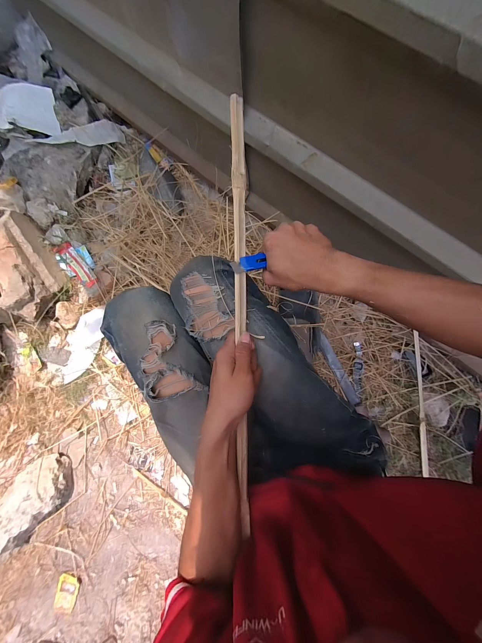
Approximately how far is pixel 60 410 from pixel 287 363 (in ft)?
2.90

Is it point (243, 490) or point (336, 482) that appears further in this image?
point (243, 490)

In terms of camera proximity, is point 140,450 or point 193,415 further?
point 140,450

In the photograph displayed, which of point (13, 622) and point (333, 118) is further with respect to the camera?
point (13, 622)

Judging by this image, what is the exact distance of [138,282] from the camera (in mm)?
818

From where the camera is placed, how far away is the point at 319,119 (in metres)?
0.45

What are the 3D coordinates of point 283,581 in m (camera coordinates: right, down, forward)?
(0.043, 0.261, 0.232)

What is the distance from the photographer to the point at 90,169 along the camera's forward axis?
2.898ft

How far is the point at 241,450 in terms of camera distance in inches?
13.52

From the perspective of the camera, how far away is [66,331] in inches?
33.00

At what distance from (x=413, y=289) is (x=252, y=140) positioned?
493mm

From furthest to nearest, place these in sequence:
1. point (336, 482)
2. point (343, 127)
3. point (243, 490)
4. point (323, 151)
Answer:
point (323, 151)
point (343, 127)
point (243, 490)
point (336, 482)

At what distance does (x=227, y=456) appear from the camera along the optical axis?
31.0cm

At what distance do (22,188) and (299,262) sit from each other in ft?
3.67

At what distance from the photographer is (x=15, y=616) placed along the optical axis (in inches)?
28.23

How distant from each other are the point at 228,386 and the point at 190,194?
816 mm

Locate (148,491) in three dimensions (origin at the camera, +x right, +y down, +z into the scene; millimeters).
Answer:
(-311, 574, 780)

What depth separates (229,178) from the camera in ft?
2.50

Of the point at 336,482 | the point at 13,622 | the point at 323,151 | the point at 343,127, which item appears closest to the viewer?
the point at 336,482

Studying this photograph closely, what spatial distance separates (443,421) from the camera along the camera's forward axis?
2.317 feet

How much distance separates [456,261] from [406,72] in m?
0.33

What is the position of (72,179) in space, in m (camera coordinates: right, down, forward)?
(-0.618, -0.521, 0.845)

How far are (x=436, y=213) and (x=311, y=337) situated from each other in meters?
0.41
